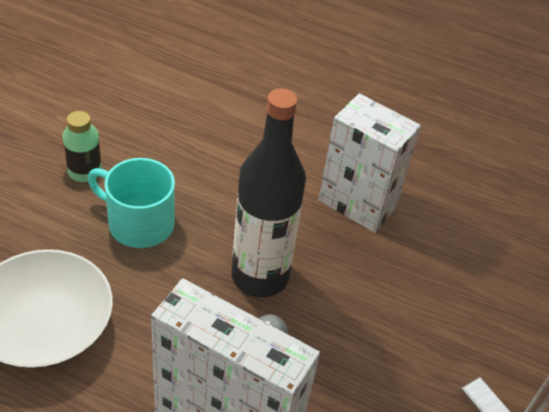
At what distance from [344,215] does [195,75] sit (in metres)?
0.363

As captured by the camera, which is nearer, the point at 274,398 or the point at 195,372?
the point at 274,398

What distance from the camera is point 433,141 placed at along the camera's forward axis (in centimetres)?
127.1

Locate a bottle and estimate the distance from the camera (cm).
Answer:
(81, 146), 110.0 cm

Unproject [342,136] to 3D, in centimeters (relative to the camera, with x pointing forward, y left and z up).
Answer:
(106.0, -8.8, 8.9)

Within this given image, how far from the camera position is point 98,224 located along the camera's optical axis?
110.2cm

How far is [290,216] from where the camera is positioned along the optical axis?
0.941 m

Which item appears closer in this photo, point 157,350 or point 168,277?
point 157,350

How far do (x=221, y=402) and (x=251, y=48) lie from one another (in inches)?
28.78

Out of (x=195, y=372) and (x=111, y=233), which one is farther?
(x=111, y=233)

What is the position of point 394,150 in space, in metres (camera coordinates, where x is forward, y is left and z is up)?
(1.020, -0.149, 0.069)

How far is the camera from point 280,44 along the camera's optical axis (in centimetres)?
139.9

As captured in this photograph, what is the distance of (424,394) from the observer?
0.974 metres

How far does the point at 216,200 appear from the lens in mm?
1150

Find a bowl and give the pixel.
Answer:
(50, 307)

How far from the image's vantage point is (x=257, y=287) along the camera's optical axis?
103.0 centimetres

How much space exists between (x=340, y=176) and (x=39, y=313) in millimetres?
426

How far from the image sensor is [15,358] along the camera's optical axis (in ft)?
3.083

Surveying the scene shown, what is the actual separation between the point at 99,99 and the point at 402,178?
486 mm
